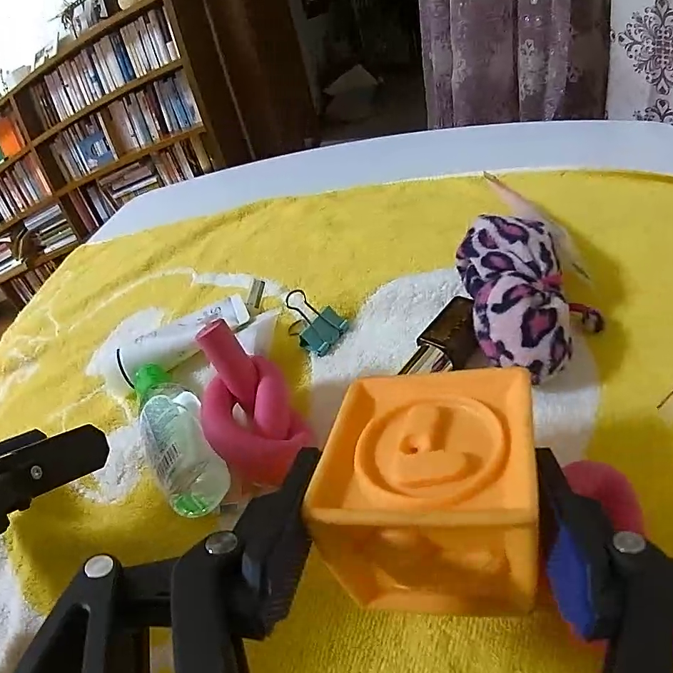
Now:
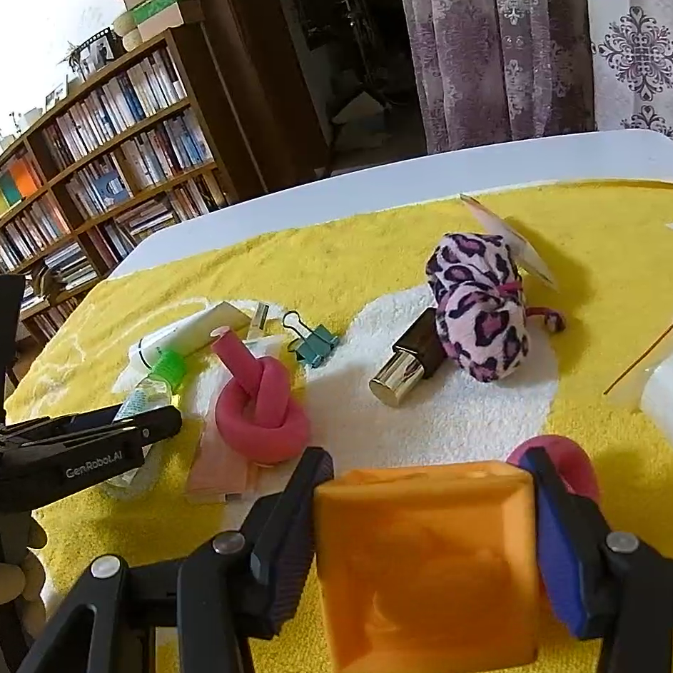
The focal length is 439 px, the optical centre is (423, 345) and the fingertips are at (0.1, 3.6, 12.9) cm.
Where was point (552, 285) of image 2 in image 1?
[587, 280]
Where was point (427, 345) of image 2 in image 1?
[457, 339]
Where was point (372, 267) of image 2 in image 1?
[382, 245]
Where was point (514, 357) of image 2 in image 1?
[560, 361]
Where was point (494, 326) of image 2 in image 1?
[542, 325]
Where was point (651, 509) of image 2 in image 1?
out of view
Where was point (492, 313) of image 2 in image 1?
[540, 310]
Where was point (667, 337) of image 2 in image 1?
out of view
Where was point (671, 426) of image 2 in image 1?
out of view
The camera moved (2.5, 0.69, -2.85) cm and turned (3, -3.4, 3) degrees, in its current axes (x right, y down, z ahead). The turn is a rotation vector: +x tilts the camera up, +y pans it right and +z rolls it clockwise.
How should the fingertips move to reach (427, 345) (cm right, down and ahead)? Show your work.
Match in image 1: (457, 339)
Lens distortion: small
With the camera's turn undone = (457, 339) rotated by (-3, 3.4, -3) degrees = (484, 360)
Parallax in x = 484 - 427 = 57 px
Pixels from centre = 484 - 423 = 61 px
Depth = (focal length * move right - pixels from centre * move ahead) / parallax = (439 * 2.5 - 61 * (-2.85)) / 57 = (1097.5 - (-173.85)) / 57 = 1271.35 / 57 = 22.3 cm
Right of the camera = (x - centre x) * depth / focal length = (427 - 423) * 22.3 / 439 = 0.2 cm
Down from the camera = (y - centre y) * depth / focal length = (345 - 345) * 22.3 / 439 = 0.0 cm
From the fingertips = (right, down, depth) - fingertips = (0.2, 0.0, 22.3) - (0.1, 3.6, 12.9) = (0.1, -3.6, 9.4) cm
If I closed now, would that point be between the fingertips? no
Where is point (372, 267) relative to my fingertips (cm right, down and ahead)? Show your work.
Match in image 1: (382, 245)
Lens distortion: small
With the camera's turn undone = (382, 245) rotated by (-3, 3.4, -3) degrees = (404, 271)
Parallax in x = 404 - 372 = 32 px
Pixels from centre = 404 - 423 = -19 px
Depth = (focal length * move right - pixels from centre * move ahead) / parallax = (439 * 2.5 - (-19) * (-2.85)) / 32 = (1097.5 - 54.15) / 32 = 1043.35 / 32 = 32.6 cm
Right of the camera = (x - centre x) * depth / focal length = (372 - 423) * 32.6 / 439 = -3.8 cm
Down from the camera = (y - centre y) * depth / focal length = (267 - 345) * 32.6 / 439 = -5.8 cm
From the fingertips = (right, down, depth) - fingertips = (-3.8, -5.8, 32.6) - (0.1, 3.6, 12.9) = (-3.9, -9.4, 19.7) cm
If I closed now, would that point be between the fingertips? no
